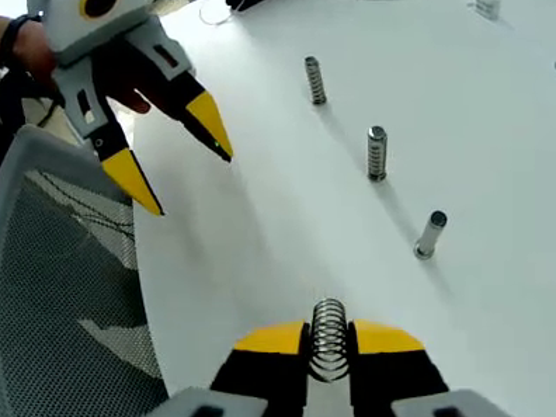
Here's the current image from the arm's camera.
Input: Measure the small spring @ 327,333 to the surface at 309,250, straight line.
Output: Approximately 120 millimetres.
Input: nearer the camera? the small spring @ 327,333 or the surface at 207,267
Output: The small spring @ 327,333.
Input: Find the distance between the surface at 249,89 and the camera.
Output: Approximately 352 millimetres.
